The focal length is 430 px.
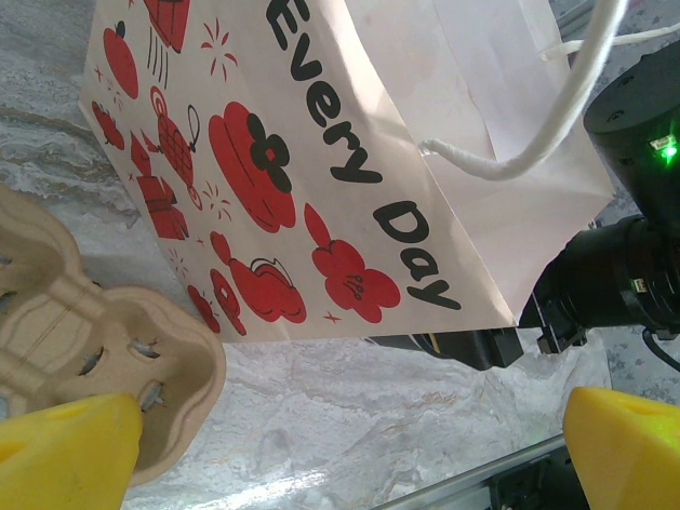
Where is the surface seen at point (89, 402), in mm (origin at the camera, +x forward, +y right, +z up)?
(85, -50, -30)

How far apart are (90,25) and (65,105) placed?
7.3 centimetres

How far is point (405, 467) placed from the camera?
42.1 cm

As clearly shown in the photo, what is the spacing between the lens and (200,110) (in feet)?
0.605

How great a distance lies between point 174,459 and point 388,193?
227 mm

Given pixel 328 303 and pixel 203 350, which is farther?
pixel 203 350

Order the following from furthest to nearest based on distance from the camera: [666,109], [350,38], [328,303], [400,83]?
[400,83], [328,303], [666,109], [350,38]

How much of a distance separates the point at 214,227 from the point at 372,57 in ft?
0.448

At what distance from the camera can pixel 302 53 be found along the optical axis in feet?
0.413

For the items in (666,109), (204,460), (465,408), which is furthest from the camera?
(465,408)

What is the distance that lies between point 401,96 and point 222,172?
12.0 cm

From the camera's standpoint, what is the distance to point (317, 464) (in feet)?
1.208

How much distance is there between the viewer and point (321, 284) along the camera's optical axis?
18.8 centimetres

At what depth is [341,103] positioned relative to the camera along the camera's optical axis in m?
0.124

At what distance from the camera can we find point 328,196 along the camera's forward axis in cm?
15.1

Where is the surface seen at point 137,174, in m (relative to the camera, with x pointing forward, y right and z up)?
(0.300, -0.143, 0.057)

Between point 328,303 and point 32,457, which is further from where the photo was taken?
point 328,303

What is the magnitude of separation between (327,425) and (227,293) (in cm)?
17.9

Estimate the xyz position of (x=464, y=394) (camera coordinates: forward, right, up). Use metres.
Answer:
(0.486, 0.143, -0.161)

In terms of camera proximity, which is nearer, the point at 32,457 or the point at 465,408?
the point at 32,457

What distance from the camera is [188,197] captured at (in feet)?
0.794

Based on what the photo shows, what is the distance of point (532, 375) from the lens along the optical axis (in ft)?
1.855

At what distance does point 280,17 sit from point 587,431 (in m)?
0.133
